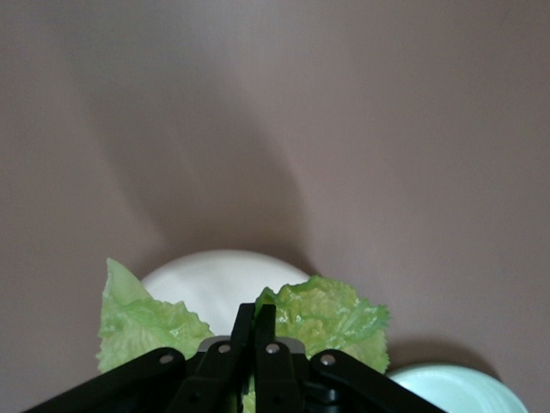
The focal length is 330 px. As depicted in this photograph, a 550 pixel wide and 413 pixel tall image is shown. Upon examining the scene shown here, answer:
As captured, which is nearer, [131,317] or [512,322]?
[131,317]

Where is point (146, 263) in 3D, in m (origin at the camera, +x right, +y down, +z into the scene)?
(-0.121, 0.049, 0.306)

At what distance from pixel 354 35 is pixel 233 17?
0.333 ft

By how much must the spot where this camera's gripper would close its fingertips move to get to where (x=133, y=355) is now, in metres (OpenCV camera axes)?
(-0.063, 0.012, 0.005)

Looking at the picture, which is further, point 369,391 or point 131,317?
point 131,317

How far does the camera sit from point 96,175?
29.2 centimetres

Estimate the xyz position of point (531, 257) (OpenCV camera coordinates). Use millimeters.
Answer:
(240, 45, 312)

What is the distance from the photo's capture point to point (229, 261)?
0.290 meters

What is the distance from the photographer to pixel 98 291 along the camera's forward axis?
310 mm

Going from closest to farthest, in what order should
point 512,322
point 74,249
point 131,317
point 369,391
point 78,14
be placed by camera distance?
1. point 369,391
2. point 131,317
3. point 78,14
4. point 74,249
5. point 512,322

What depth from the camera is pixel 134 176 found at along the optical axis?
293 mm

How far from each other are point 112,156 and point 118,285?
157mm

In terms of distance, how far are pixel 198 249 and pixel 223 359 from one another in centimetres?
19.8

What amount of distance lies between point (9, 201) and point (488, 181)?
431 mm

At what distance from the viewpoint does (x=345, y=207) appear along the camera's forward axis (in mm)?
301

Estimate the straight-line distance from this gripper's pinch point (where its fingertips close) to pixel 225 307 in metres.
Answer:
0.150

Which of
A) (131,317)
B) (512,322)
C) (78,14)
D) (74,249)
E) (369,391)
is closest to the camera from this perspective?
(369,391)

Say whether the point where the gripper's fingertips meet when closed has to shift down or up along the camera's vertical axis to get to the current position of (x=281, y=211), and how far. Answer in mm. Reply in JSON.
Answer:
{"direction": "up", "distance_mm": 61}

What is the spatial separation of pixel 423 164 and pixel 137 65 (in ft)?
0.855

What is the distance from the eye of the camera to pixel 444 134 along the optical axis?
29.1 cm

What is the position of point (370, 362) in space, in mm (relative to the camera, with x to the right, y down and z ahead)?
(45, 73, 160)

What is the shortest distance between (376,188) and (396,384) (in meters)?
0.217

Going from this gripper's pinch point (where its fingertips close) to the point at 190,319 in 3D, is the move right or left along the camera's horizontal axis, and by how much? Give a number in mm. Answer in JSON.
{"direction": "left", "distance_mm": 35}

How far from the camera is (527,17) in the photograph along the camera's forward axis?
276 mm

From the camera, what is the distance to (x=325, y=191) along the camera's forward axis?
0.298m

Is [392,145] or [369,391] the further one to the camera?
[392,145]

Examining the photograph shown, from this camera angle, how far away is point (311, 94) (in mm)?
284
